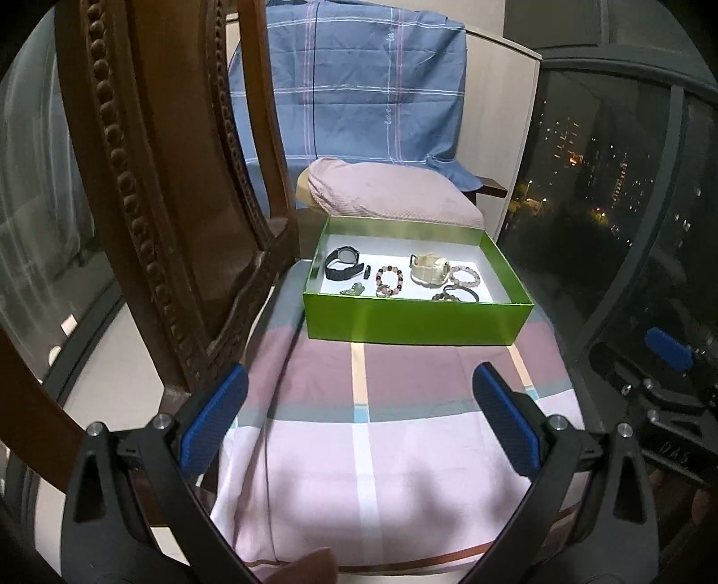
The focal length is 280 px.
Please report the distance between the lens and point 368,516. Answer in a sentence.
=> Relative to the camera, point 368,516 sits at a depth of 6.7 inches.
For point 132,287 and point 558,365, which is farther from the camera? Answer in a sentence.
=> Of point 132,287 and point 558,365, the camera is farther from point 558,365.
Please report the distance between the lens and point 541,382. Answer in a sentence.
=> Along the camera's viewing axis, point 541,382 is 11.0 inches out.
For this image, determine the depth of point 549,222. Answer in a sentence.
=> The distance from the camera to point 549,222 is 36.8 inches.
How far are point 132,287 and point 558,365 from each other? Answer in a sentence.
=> A string stretched from point 132,287 to point 558,365 would measure 18.0 inches.
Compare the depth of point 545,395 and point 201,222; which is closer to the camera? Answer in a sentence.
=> Between point 545,395 and point 201,222, the one more in the foreground is point 201,222.
